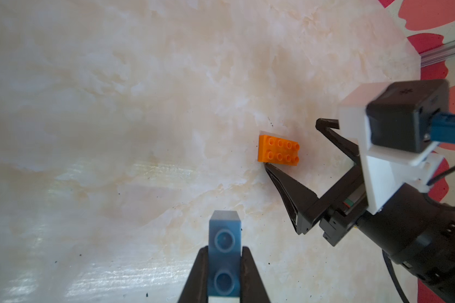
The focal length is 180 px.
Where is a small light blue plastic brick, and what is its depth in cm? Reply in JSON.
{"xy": [224, 285], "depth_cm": 7.4}
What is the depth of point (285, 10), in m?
0.268
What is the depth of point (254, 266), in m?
0.075
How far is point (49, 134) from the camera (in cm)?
13.4
